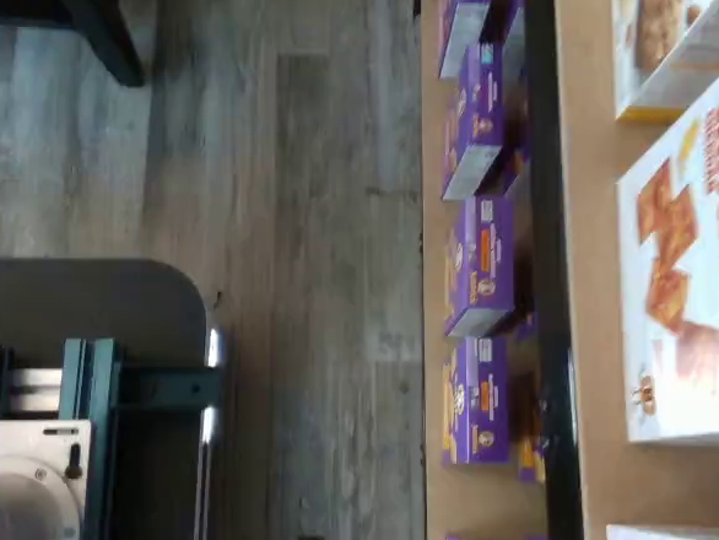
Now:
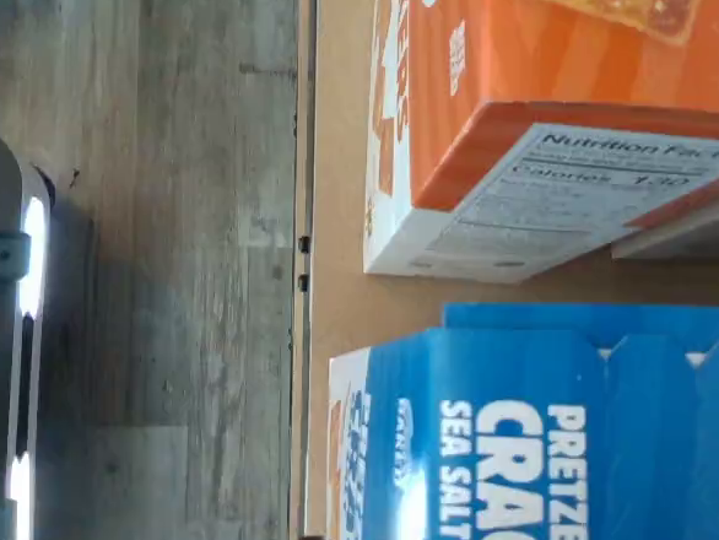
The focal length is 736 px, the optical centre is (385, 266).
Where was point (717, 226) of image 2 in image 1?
out of view
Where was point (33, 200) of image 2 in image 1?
[212, 333]
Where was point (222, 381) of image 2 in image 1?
[355, 497]
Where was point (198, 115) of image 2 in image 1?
[328, 238]
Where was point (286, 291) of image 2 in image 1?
[413, 405]
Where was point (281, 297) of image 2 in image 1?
[408, 412]
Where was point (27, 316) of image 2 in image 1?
[205, 444]
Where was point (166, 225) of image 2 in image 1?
[300, 342]
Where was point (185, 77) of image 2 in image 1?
[316, 203]
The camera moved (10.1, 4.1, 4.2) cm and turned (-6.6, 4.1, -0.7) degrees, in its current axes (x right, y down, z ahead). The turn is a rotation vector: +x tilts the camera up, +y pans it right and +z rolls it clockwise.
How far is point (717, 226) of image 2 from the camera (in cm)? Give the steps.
Same point in image 1: out of view, so can't triangulate
Depth ≈ 27.4 cm
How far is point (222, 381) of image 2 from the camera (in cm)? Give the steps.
Same point in image 1: (355, 497)
Lens distortion: small
Corrected for the turn = (355, 497) rotated by (6.6, -4.1, 0.7) degrees = (301, 407)
Parallax in x = 301 - 222 = 79 px
Pixels from centre = 301 - 385 = -84 px
Depth = (focal length * move right - pixels from centre * move ahead) / parallax = (736 * 10.1 - (-84) * 4.2) / 79 = (7433.6 - (-352.8)) / 79 = 7786.4 / 79 = 98.6 cm
